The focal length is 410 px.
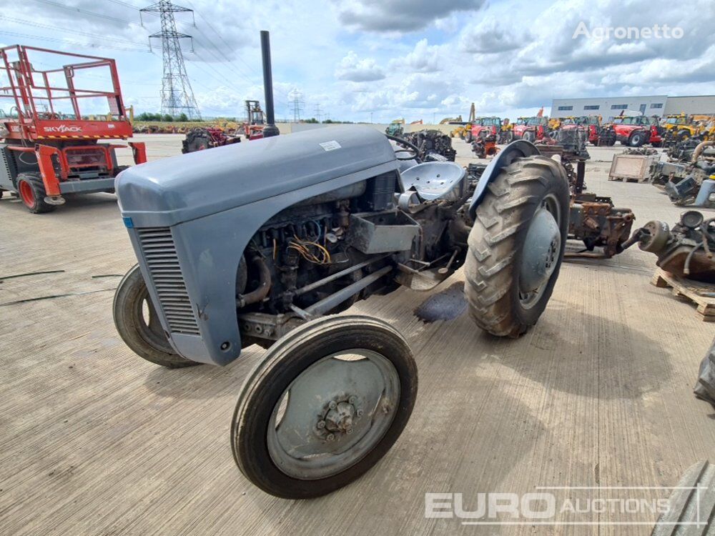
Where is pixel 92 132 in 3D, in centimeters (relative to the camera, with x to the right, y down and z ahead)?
(-487, -249, 757)

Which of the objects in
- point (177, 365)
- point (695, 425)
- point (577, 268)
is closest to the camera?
point (695, 425)

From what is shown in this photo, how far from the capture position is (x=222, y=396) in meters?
2.46

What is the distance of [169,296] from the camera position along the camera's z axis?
1860 millimetres

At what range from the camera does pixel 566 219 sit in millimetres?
3332

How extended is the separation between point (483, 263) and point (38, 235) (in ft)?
21.0

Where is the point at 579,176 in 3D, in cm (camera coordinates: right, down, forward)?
(383, -157, 710)

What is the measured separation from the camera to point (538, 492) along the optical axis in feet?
5.94

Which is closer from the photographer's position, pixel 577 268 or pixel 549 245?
pixel 549 245

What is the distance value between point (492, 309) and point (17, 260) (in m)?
5.34

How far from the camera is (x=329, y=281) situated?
2.38 meters

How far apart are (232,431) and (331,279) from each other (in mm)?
1054

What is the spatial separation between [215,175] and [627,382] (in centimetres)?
265

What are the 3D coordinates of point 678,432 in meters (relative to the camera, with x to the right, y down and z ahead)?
(1.67, 0.85, 2.13)

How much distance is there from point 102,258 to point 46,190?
349cm

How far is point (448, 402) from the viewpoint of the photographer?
7.80 feet

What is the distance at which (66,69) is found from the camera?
762cm

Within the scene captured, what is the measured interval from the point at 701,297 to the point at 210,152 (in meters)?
3.92

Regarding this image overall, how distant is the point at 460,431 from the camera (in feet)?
7.08

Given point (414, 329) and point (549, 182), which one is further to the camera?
point (414, 329)

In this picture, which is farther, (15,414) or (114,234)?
(114,234)

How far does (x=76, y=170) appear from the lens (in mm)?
7664

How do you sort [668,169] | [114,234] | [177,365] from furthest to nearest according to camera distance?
[668,169], [114,234], [177,365]
